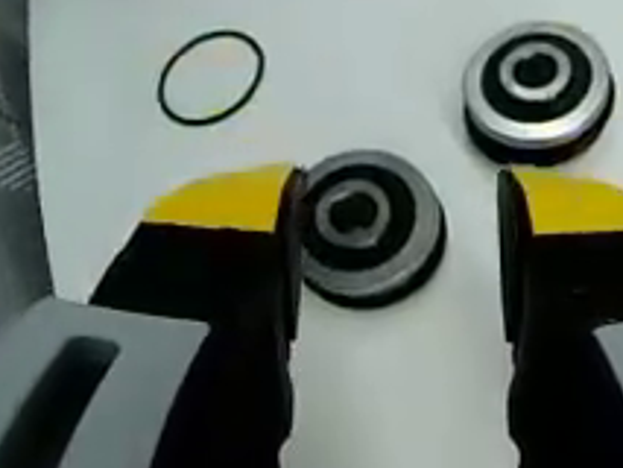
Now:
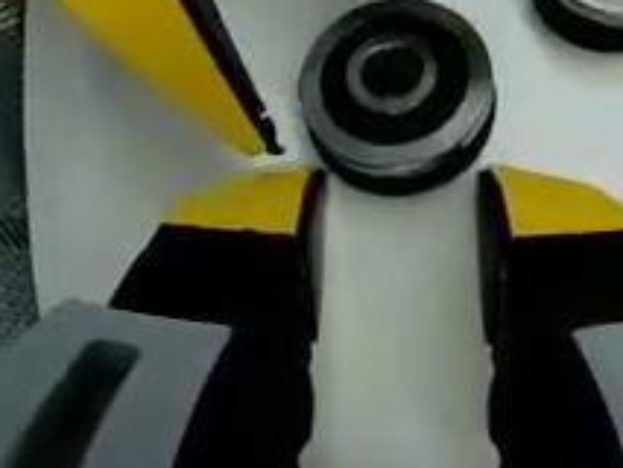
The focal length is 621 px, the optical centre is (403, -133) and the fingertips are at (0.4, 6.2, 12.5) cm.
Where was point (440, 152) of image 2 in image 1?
[401, 274]
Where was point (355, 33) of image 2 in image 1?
[319, 183]
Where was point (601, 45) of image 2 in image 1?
[531, 162]
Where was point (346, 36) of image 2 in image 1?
[312, 186]
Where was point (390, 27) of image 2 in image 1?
[348, 176]
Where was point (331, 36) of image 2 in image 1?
[300, 186]
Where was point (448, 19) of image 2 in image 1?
[395, 164]
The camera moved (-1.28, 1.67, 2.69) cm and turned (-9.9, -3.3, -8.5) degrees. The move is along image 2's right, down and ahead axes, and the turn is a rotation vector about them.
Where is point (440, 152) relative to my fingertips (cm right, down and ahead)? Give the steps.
Same point in image 1: (401, 274)
Lens distortion: too large to triangulate
Estimated depth ≈ 11.1 cm
Right of the camera ≈ 0.7 cm
Down from the camera ≈ 5.5 cm
From the fingertips = (right, down, depth) − fingertips = (0.7, 5.5, 11.1) − (0.4, 6.2, 12.5) = (0.3, -0.7, -1.4) cm
Is that point where the fingertips would close? yes
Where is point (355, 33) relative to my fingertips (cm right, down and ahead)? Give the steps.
Same point in image 1: (319, 183)
Lens distortion: too large to triangulate
Estimated depth ≈ 13.2 cm
Right of the camera = (x − centre x) × depth ÷ focal length = (355 − 403) × 13.2 ÷ 621 = -1.0 cm
Down from the camera = (y − centre y) × depth ÷ focal length = (33 − (-133)) × 13.2 ÷ 621 = 3.5 cm
From the fingertips = (right, down, depth) − fingertips = (-1.0, 3.5, 13.2) − (0.4, 6.2, 12.5) = (-1.4, -2.7, 0.7) cm
Is that point where the fingertips would close? no
